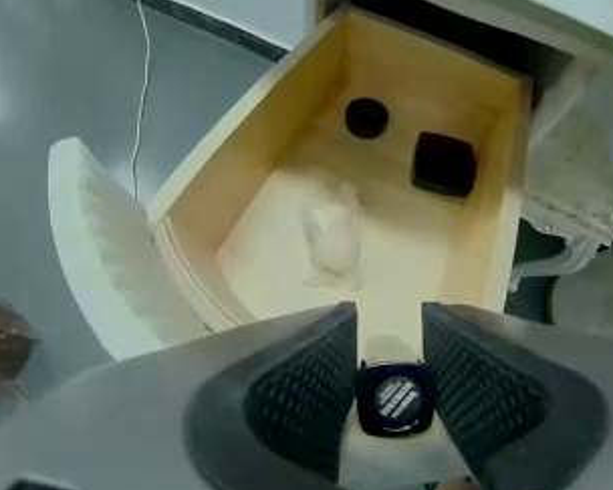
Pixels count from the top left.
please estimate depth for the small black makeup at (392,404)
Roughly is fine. 0.10m.
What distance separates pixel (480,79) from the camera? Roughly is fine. 0.24m.
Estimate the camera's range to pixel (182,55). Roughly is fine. 1.12m.
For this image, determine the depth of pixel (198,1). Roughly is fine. 0.99m.
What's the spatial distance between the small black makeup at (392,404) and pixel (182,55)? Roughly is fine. 1.43m.
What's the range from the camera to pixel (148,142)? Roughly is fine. 1.03m.
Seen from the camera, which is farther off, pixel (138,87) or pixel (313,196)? Pixel (138,87).
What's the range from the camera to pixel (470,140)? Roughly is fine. 0.30m.
